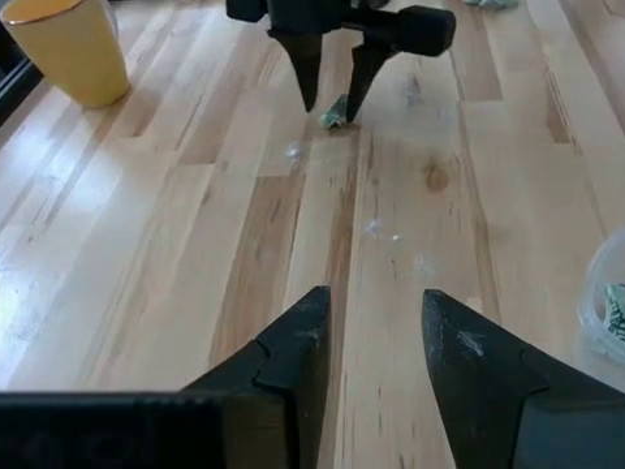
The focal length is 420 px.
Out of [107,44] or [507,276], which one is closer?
[507,276]

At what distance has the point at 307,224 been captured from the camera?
0.33 metres

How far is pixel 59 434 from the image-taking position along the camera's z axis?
0.124 feet

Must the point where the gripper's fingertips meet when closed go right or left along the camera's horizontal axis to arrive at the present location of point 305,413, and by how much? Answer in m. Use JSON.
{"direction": "left", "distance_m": 0.020}

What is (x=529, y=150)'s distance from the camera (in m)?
0.34

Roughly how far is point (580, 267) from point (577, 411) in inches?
10.33

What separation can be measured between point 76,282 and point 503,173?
13.48 inches

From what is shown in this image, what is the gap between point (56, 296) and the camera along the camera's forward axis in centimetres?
32.8

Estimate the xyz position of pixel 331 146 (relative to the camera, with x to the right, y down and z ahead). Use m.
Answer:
(0.017, -0.079, 0.380)

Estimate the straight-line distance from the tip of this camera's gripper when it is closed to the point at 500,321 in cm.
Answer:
17.8

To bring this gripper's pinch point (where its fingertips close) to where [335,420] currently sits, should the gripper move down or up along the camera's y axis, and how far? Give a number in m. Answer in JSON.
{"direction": "down", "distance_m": 0.085}

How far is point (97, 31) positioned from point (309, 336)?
1.554 ft

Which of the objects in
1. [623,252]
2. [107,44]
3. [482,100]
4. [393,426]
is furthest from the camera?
[107,44]

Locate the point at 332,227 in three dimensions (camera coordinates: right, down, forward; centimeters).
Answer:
(1.6, -0.5, 32.3)

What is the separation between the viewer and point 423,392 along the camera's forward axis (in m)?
0.24

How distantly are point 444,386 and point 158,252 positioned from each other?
0.957ft

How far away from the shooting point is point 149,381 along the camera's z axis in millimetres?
272

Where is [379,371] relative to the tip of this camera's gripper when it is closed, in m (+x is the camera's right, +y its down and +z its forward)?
(0.022, 0.062, 0.140)

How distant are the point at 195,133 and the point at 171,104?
0.220ft

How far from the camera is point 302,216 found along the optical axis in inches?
13.17

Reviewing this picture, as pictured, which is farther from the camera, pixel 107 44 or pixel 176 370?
pixel 107 44

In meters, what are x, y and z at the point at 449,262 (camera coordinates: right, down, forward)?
(0.095, 0.019, 0.285)

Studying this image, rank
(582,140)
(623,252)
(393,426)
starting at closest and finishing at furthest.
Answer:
(393,426) < (623,252) < (582,140)

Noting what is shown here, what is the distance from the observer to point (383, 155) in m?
0.36

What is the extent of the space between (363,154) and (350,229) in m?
0.08

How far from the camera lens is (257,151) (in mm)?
393
